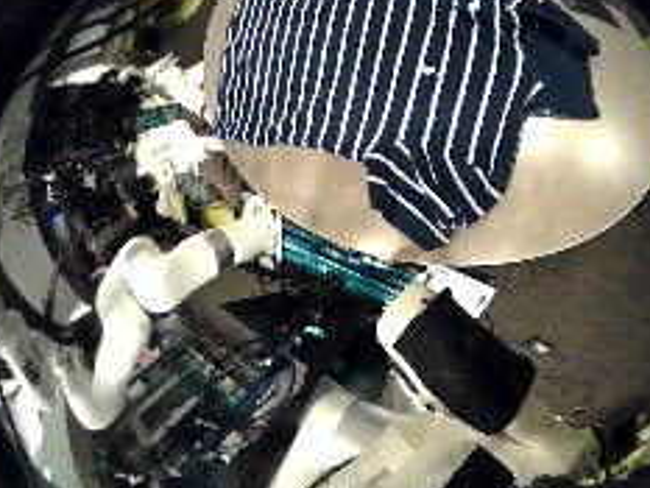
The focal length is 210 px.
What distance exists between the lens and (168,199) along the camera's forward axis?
1322mm

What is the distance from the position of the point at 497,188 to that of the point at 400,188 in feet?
0.39

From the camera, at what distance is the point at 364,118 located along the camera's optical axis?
258 mm

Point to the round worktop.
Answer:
[584,177]

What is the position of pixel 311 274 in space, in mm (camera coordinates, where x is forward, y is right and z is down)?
(521, -35, 75)

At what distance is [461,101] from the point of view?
184 millimetres

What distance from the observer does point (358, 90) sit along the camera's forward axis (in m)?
0.25

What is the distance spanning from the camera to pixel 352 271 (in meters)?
0.45

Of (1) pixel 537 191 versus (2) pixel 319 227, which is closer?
(1) pixel 537 191

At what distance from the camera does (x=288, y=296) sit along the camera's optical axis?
534 millimetres

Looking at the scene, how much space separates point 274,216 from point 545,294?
127.6 centimetres

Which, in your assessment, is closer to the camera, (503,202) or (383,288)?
(503,202)

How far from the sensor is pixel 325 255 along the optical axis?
1.553 ft

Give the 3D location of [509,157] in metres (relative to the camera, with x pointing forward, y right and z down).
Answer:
(0.167, 0.192, -0.100)

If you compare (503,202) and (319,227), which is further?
(319,227)

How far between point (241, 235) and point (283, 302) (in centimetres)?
18.7

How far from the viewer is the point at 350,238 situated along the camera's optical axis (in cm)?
34.1

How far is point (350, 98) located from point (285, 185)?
0.18 metres
